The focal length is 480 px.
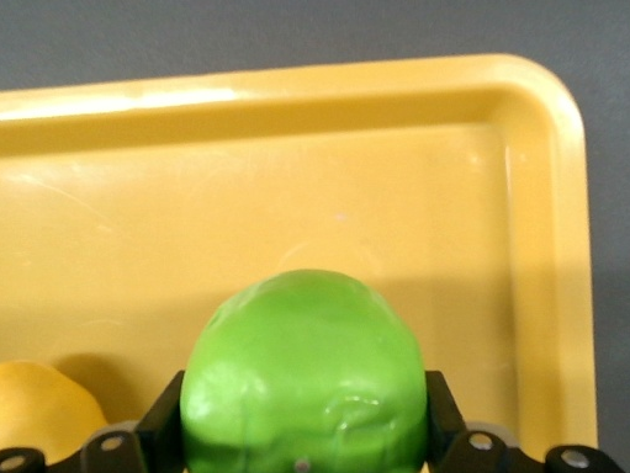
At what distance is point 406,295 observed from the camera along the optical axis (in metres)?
0.229

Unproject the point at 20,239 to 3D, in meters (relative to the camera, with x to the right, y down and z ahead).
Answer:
(-0.144, 0.001, 0.236)

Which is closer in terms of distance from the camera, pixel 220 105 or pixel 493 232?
pixel 220 105

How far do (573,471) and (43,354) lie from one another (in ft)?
0.771

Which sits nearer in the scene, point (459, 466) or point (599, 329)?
point (459, 466)

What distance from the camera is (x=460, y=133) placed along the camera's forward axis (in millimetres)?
224

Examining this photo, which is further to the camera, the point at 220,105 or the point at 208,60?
the point at 208,60

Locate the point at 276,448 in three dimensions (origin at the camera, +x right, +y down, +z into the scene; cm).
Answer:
(-0.9, 5.0, 11.3)

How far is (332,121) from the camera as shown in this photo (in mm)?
218

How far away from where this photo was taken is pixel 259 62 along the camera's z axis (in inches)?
9.00

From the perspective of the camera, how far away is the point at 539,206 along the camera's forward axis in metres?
0.206

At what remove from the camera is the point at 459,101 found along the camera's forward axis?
8.14 inches

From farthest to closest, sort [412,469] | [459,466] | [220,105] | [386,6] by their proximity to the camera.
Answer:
[386,6] > [220,105] > [412,469] > [459,466]

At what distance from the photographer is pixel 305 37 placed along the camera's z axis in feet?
0.745

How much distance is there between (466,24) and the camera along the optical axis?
8.82 inches

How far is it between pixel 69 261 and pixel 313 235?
120mm

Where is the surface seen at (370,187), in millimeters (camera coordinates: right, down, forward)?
(27, -23, 228)

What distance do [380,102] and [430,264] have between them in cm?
8.0

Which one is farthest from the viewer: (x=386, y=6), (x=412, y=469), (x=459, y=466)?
(x=386, y=6)

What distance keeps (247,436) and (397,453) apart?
0.123ft

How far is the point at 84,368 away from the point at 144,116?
0.128 m

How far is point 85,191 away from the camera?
0.233 metres

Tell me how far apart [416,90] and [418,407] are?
0.130 meters
